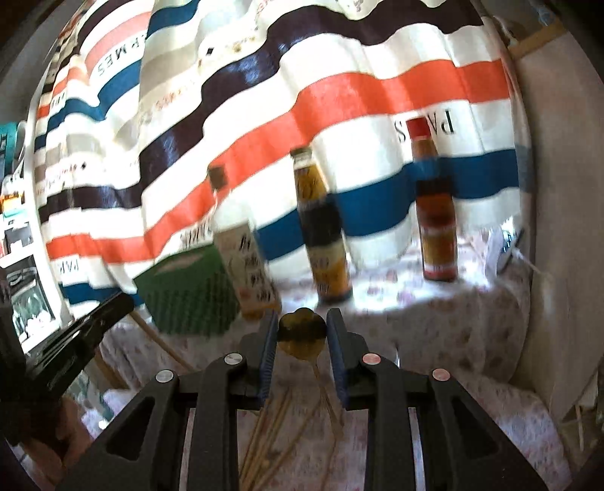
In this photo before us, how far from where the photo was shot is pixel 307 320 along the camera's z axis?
0.120 meters

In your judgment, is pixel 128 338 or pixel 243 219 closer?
pixel 243 219

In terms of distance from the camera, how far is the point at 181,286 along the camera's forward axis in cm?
33.1

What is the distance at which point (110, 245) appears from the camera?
0.400 m

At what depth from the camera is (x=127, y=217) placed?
0.424 m

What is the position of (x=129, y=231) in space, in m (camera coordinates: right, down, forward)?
(-0.399, -0.054, 0.426)

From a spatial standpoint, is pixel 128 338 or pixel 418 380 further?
pixel 128 338

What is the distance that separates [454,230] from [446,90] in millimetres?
206

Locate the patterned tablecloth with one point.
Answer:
(519,419)

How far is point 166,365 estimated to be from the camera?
0.456 meters

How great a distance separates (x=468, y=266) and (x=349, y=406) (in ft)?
1.237

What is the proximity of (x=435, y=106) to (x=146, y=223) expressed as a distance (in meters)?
0.548

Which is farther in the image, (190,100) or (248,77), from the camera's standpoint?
(190,100)

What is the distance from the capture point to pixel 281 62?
0.770 feet

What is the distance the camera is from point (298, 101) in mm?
264

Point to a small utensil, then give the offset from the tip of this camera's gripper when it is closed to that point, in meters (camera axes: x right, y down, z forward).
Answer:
(302, 332), offset (-0.001, 0.005, -0.011)

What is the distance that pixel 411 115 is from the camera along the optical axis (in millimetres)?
274

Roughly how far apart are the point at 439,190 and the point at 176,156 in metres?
0.438

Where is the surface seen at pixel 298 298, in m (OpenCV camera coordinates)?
(-0.008, 0.078, 0.407)
